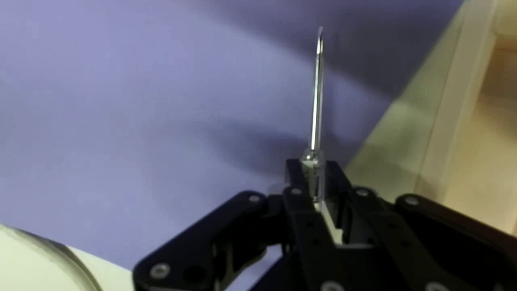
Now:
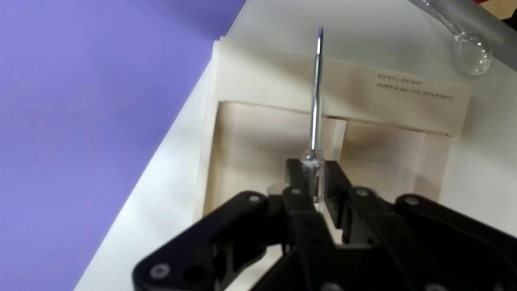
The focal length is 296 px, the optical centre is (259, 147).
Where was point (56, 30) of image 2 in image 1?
out of view
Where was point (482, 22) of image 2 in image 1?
out of view
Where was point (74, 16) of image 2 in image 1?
out of view
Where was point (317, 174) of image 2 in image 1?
moved
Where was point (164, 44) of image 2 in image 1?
out of view
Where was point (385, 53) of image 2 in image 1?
out of view
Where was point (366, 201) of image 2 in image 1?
on the gripper
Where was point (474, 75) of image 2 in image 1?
out of view
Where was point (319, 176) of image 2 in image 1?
moved
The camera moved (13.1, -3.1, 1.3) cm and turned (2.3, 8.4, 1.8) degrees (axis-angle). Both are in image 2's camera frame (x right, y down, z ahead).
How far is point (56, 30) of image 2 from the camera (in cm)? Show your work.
Same point in image 1: out of view, so can't triangulate
Estimated depth ≈ 17.6 cm
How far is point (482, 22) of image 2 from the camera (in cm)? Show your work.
Same point in image 1: out of view, so can't triangulate
Estimated depth ≈ 23.7 cm
